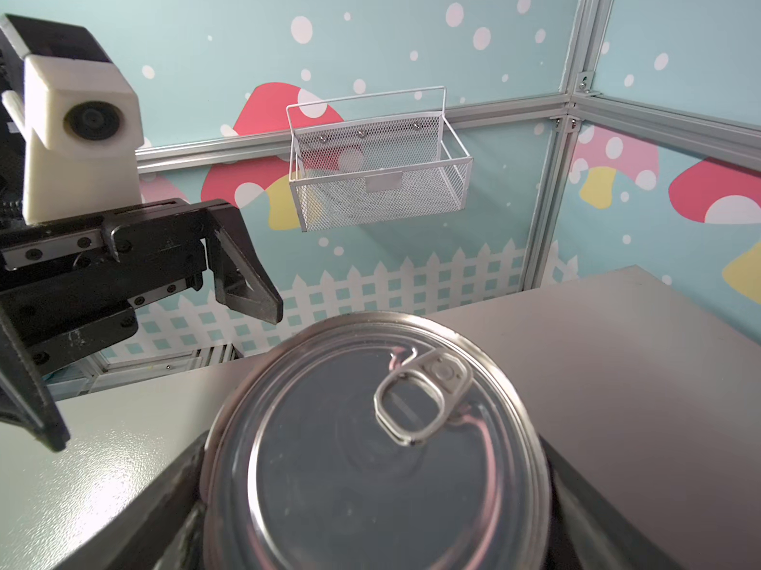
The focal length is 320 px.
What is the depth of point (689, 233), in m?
0.43
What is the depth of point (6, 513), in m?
0.18
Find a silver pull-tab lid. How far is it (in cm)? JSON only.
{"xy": [437, 370], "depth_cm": 9.3}
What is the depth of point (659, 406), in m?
0.20
